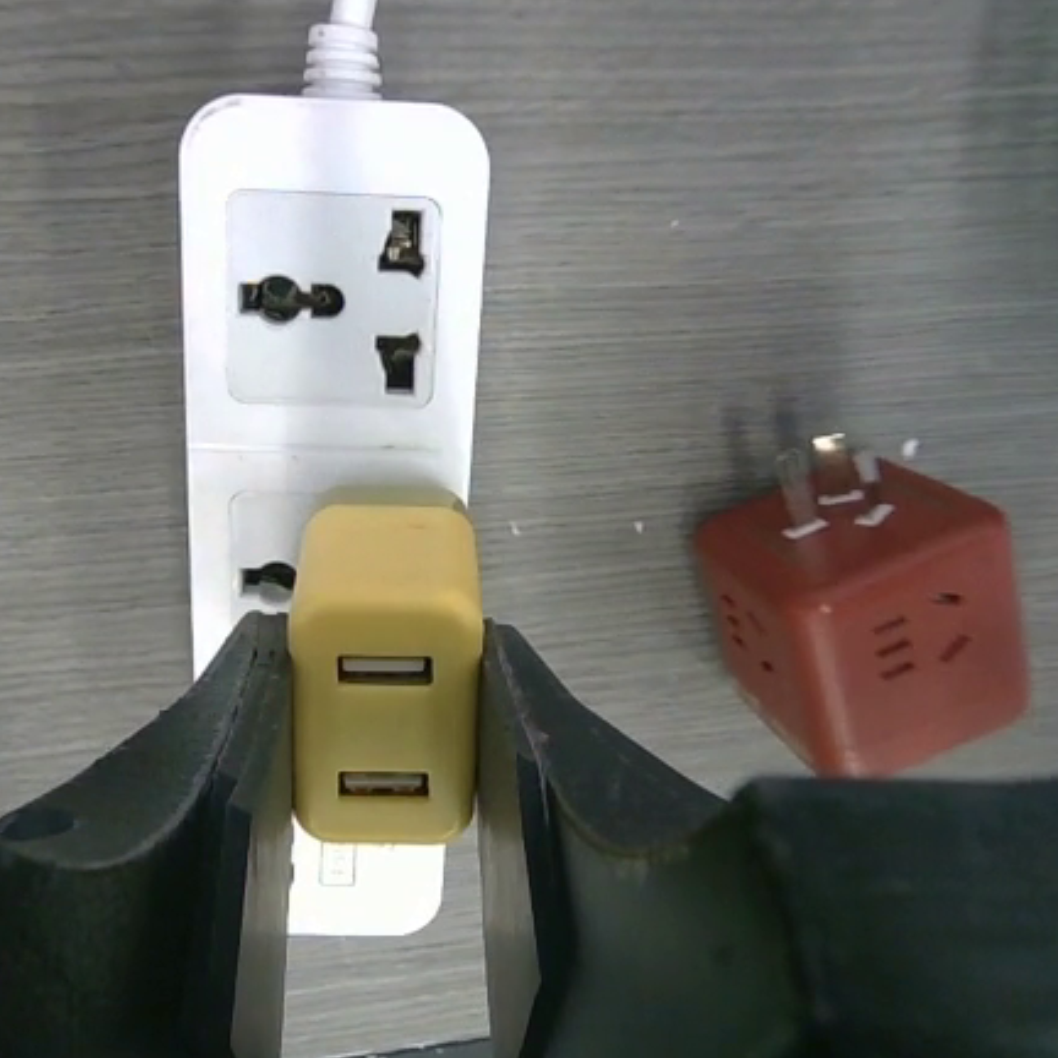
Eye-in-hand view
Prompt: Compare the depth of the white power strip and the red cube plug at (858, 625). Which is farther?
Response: the red cube plug

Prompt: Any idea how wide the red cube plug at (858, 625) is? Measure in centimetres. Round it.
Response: 7 centimeters

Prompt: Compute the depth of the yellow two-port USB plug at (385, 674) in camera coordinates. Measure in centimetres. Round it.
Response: 13 centimeters

